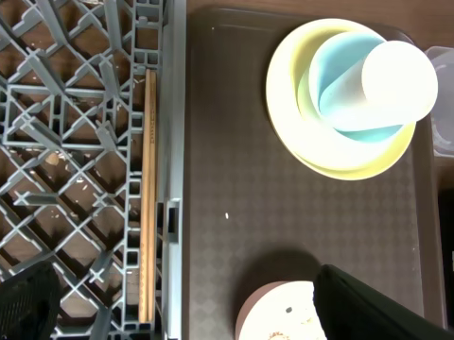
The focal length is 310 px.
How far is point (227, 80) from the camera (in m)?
0.34
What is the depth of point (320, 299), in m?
0.09
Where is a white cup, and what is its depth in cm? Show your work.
Position in the image: (380, 95)
Opposite edges: (355, 64), (404, 124)
Size in the image = √((404 − 355)² + (124 − 64)²) = 77 px
Actual size ≈ 6.8 cm
Distance = focal length × actual size ÷ size in the image = 310 × 6.8 ÷ 77 = 27.4 cm
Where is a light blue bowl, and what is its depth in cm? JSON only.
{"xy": [347, 47], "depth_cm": 31.7}
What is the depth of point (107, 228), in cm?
30.1
